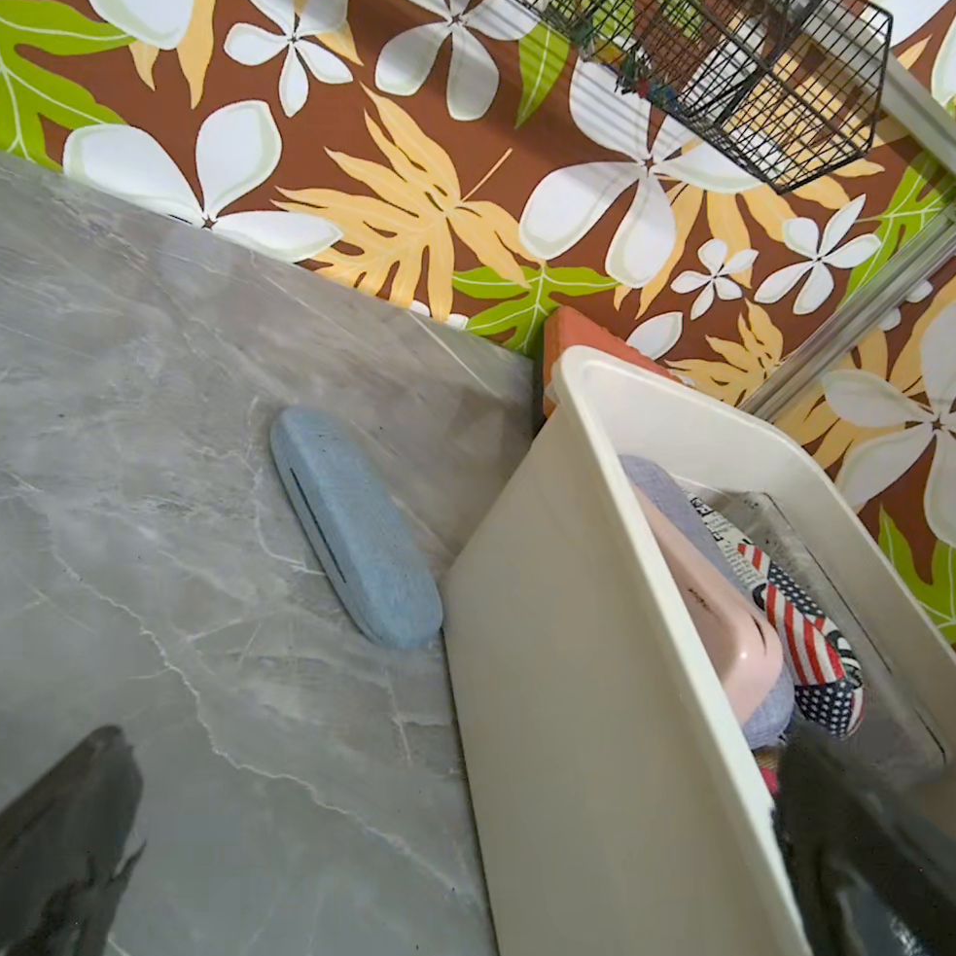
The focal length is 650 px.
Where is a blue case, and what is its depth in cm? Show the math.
Position in the image: (364, 546)
Opposite edges: (292, 407), (416, 647)
Span in the image = √((416 - 292)² + (647 - 407)²) = 270 px
Actual span ≈ 15.6 cm
Distance = focal length · actual span / span in the image = 650 · 15.6 / 270 = 37.6 cm
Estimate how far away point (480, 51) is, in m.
0.538
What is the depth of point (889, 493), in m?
0.751
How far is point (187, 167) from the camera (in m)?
0.551
